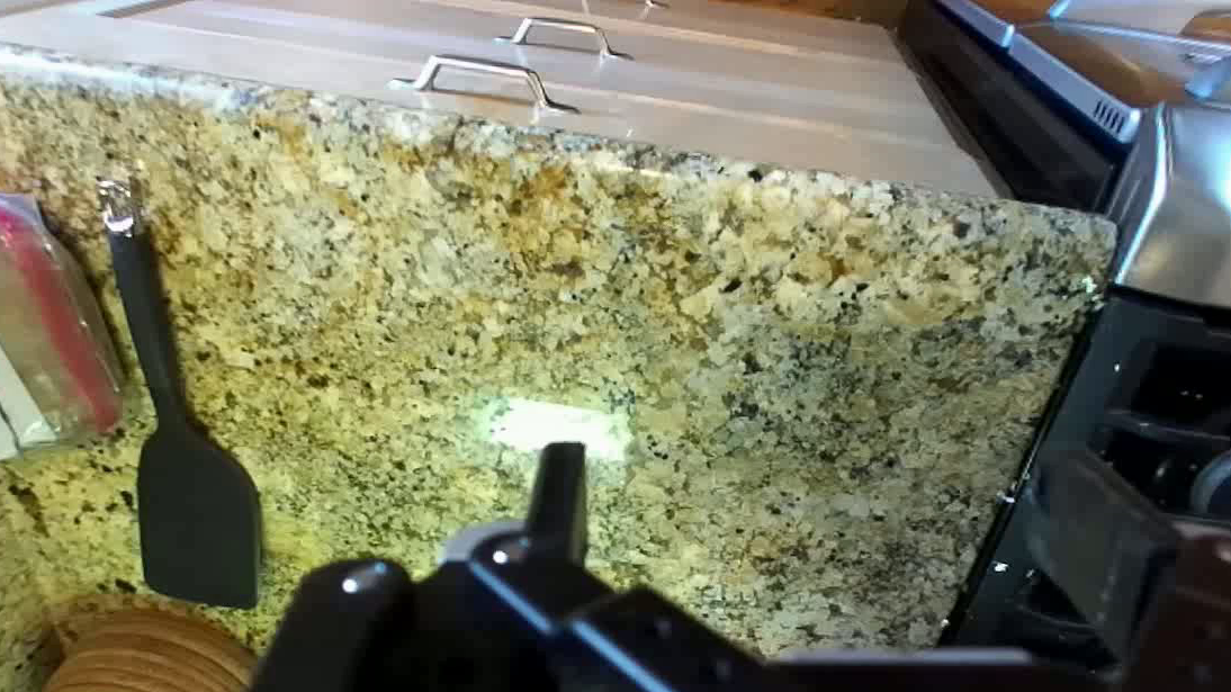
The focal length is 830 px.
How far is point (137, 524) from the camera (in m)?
0.671
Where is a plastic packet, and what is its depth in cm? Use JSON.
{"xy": [26, 361], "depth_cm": 51.9}
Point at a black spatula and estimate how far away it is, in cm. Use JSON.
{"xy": [200, 524], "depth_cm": 64.4}
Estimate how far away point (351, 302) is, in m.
0.526
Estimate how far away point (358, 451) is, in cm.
59.7
